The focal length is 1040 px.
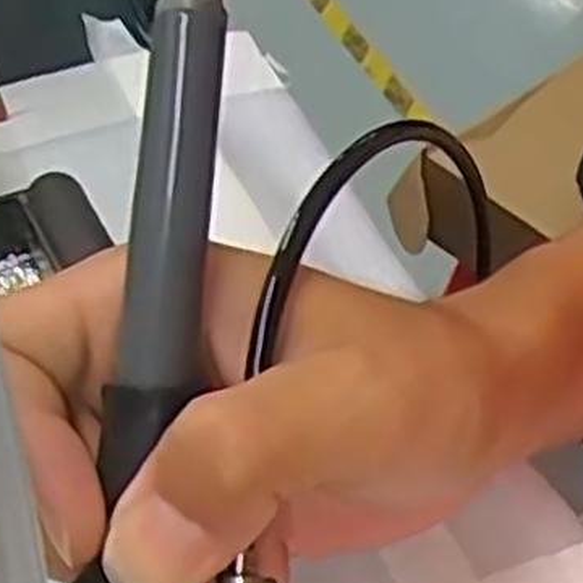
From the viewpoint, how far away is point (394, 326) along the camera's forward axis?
0.650ft

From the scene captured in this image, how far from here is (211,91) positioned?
0.628 ft

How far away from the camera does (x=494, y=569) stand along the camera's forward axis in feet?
0.81

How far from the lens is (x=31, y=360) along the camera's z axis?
18.1 centimetres

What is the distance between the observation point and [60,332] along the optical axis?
0.18 m

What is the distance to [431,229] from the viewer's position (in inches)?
30.02

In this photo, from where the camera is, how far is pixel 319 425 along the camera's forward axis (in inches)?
6.56

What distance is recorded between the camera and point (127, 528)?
0.17 metres

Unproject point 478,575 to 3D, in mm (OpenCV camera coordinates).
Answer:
(46, 70, 247)

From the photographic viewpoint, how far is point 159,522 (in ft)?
0.54
